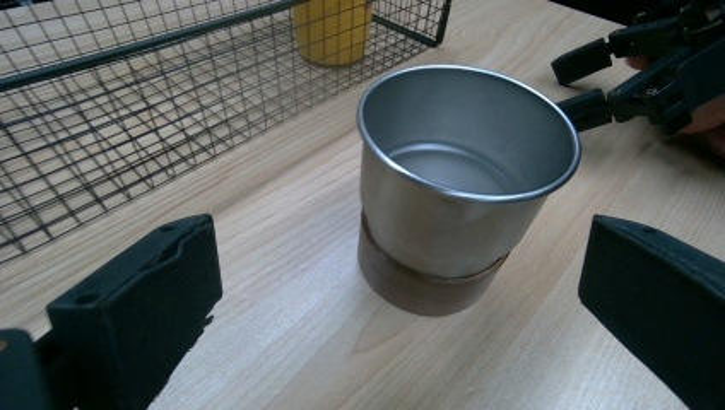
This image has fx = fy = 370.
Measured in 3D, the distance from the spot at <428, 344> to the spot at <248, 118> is 19.1 cm.
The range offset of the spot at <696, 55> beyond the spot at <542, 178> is 5.5 cm.
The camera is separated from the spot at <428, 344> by 16.3 cm.
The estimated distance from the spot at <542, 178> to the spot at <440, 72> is 6.0 cm.
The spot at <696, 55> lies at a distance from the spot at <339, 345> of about 24.2 cm.
